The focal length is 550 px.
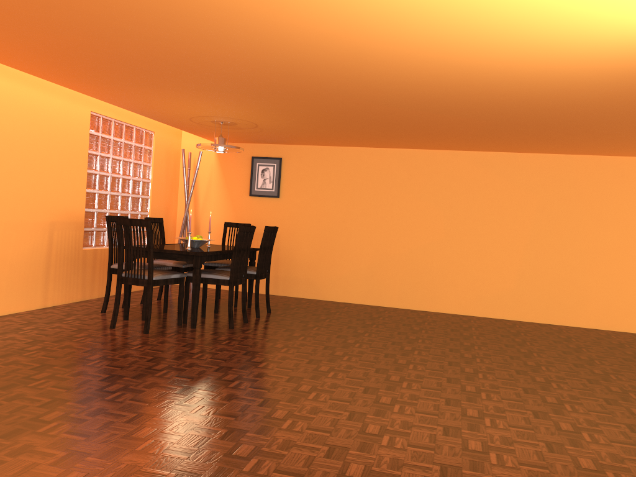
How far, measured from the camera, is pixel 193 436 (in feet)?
7.02

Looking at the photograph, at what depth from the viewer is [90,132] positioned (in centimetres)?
497

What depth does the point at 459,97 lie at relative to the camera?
348cm

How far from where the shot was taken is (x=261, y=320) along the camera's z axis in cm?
465

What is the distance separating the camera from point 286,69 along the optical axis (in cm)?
312

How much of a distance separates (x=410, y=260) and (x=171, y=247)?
8.55ft

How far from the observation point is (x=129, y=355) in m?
3.26

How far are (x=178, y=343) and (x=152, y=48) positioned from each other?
1.86 metres

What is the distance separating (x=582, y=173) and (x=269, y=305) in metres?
3.35

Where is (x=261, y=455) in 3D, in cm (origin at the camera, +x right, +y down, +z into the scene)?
(-21, 79, 201)

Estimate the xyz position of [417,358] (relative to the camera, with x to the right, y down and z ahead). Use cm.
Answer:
(67, 80, 371)

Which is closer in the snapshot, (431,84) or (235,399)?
(235,399)

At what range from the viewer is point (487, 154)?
18.7 feet

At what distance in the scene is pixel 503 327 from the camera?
520 centimetres

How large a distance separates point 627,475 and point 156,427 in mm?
1818

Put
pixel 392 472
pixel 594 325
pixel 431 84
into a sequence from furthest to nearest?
pixel 594 325 > pixel 431 84 > pixel 392 472

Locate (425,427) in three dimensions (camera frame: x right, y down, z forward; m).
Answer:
(0.47, 0.83, 2.41)

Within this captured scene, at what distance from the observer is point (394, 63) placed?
2.85 m

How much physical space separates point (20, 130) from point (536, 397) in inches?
158

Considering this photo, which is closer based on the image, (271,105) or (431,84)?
(431,84)

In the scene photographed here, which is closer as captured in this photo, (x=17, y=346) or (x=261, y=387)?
(x=261, y=387)

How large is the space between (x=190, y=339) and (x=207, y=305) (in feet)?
4.88

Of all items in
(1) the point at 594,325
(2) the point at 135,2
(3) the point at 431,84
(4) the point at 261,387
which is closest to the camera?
(2) the point at 135,2
